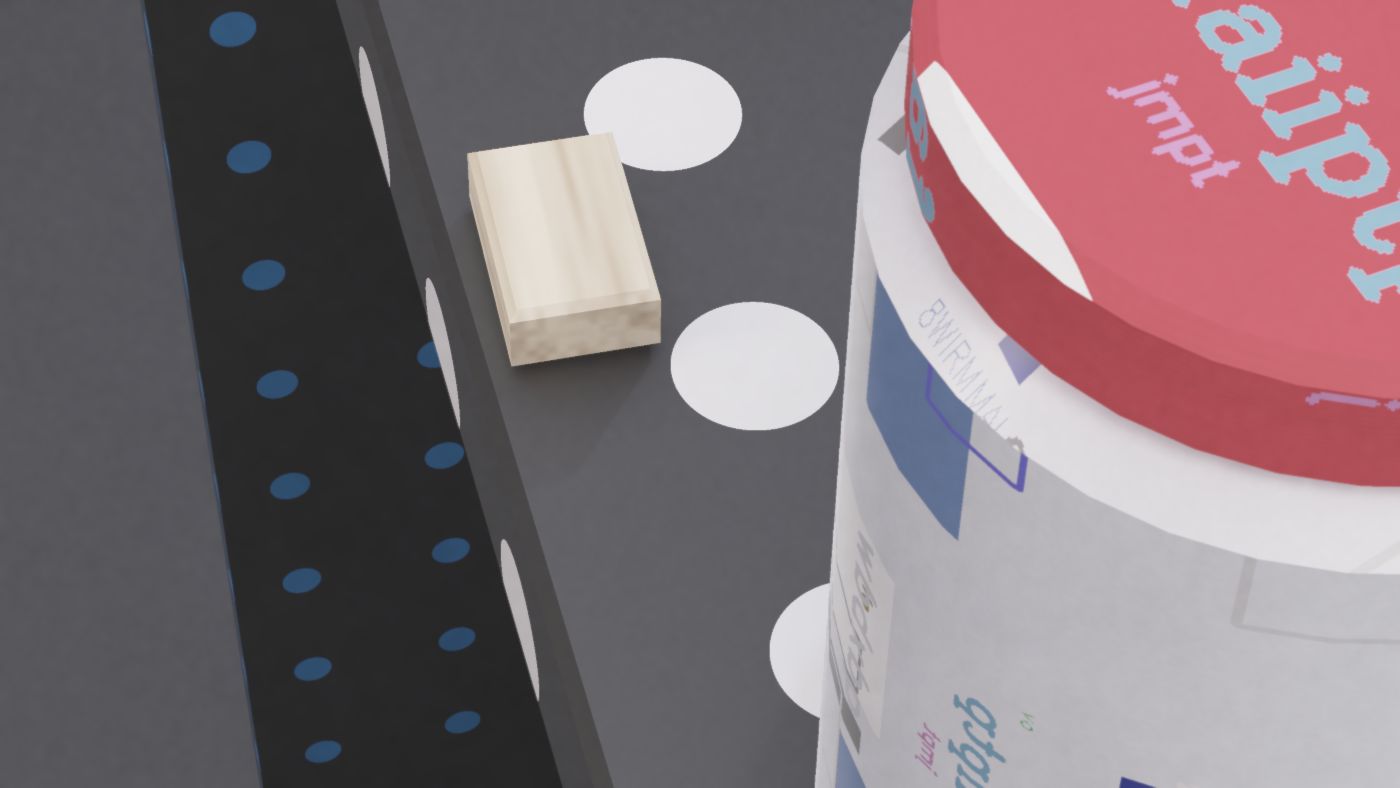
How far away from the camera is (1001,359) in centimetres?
28.4

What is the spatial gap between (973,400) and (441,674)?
0.993 meters

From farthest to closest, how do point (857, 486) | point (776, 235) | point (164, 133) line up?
1. point (164, 133)
2. point (776, 235)
3. point (857, 486)

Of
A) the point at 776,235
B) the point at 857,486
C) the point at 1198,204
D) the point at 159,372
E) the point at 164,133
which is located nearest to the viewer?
the point at 1198,204

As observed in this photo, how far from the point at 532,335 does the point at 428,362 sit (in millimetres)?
694

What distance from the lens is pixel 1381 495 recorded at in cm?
27.4

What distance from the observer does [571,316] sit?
0.439 meters

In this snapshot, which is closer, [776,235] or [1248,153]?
[1248,153]

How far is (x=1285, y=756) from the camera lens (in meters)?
0.295

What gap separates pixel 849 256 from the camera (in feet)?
1.505

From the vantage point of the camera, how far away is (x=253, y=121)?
1025mm

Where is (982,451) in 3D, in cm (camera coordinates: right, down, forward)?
(2.4, 0.5, 28.7)

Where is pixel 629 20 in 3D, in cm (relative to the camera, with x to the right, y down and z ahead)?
(-1.0, -5.3, 48.7)

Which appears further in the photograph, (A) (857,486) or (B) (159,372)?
(B) (159,372)

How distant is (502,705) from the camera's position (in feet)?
4.237

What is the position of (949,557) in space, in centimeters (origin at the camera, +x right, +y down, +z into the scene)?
(2.2, 1.4, 30.2)

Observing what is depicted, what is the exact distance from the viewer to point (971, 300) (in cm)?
28.7

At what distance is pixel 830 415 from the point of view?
17.36 inches

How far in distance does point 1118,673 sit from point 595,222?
0.168 meters

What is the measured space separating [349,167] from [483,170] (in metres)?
0.605

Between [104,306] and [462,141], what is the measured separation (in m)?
1.089

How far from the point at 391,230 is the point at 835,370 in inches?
25.35

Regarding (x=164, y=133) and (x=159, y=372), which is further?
(x=159, y=372)
